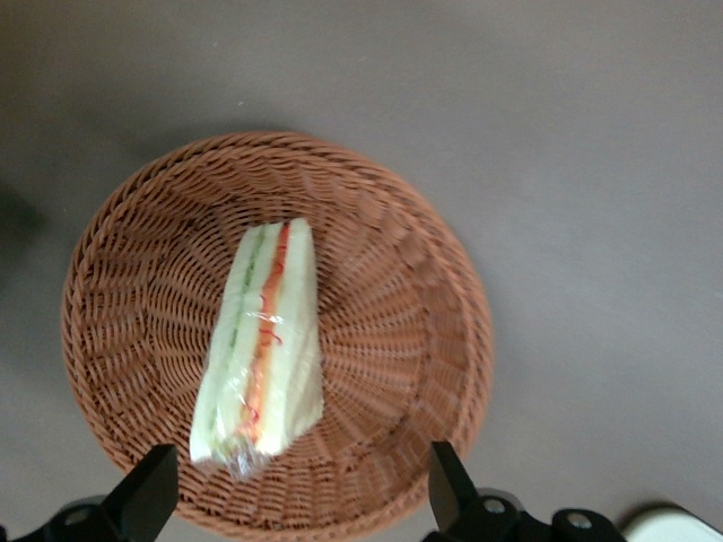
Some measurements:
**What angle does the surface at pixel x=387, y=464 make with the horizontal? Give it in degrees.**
56 deg

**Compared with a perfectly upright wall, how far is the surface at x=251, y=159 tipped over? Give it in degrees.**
29 deg

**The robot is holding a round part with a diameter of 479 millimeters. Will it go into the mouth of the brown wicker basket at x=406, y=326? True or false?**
false

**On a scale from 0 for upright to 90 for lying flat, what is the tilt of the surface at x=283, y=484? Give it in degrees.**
33 deg

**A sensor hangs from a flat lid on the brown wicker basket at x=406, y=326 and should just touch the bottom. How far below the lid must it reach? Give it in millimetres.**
43 millimeters

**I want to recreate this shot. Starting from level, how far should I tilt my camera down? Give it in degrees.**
78 deg

